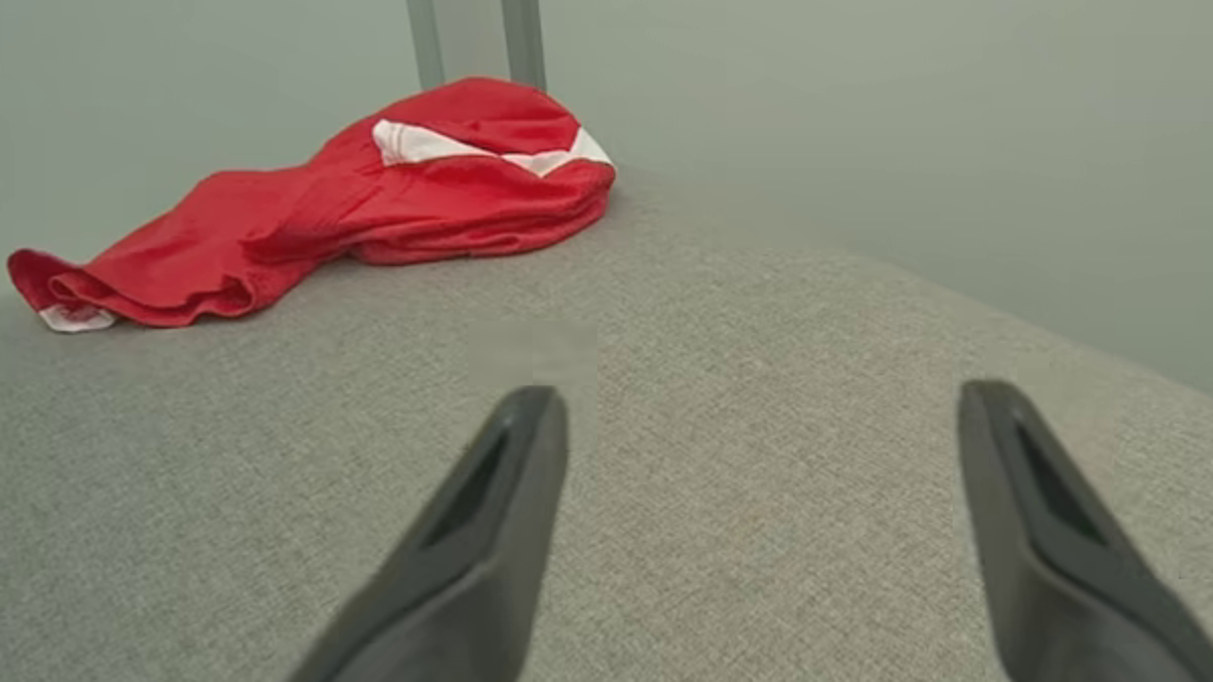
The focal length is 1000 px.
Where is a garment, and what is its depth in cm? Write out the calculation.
Pixel: (471, 172)
Endpoints: (11, 275), (594, 143)
Size in pixels = √((594 − 11)² + (275 − 143)²) = 598 px
Actual size ≈ 25.9 cm
Distance = focal length × actual size ÷ size in pixels = 1000 × 25.9 ÷ 598 = 43.3 cm
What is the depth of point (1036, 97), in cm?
63.4
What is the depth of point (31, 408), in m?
0.349
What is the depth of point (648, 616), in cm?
25.9
